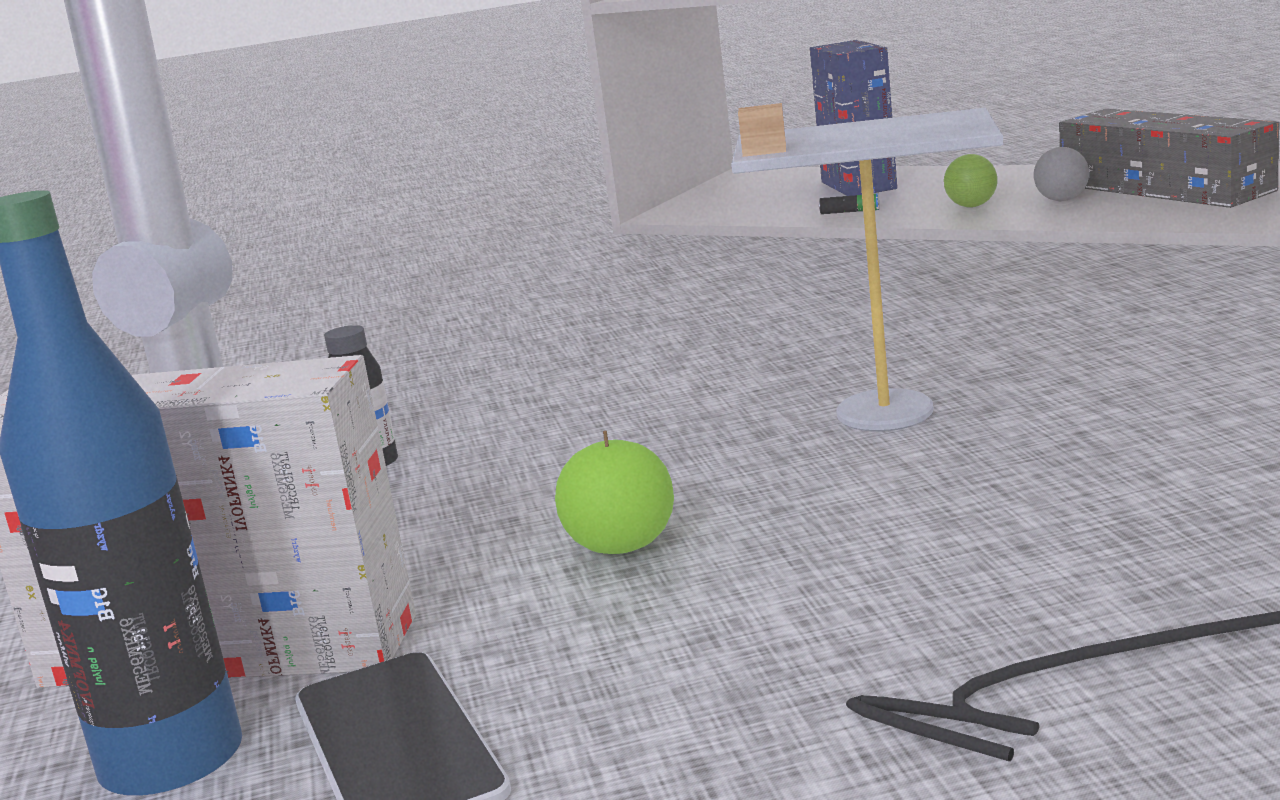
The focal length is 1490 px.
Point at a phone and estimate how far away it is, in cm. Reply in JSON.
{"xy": [399, 735], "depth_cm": 76.2}
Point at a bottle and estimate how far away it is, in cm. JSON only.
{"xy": [107, 530], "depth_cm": 70.9}
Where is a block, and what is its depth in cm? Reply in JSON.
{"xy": [762, 129], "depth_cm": 101.2}
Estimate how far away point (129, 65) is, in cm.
101.8
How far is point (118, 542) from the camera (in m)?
0.71
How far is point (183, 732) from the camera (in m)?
0.75
